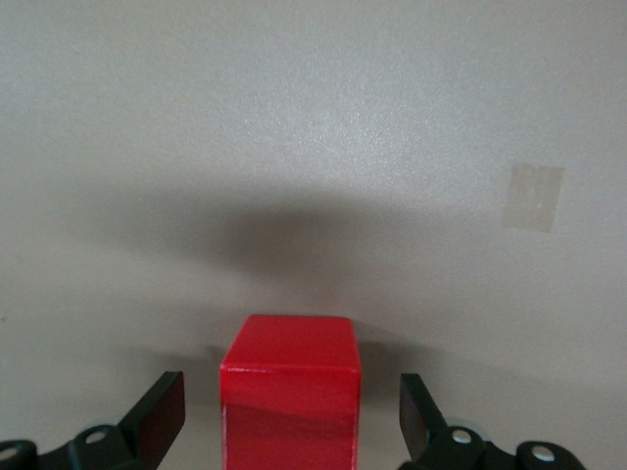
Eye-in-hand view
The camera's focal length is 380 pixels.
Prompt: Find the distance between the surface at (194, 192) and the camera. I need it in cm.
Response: 16.6 cm

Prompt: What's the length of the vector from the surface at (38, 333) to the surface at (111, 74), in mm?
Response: 124 mm

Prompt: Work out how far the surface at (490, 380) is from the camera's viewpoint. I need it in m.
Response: 0.179 m

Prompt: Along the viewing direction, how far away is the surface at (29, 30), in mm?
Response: 156 mm

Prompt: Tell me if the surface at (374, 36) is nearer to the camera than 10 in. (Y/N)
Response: Y

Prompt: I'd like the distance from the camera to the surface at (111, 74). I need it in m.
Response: 0.159 m

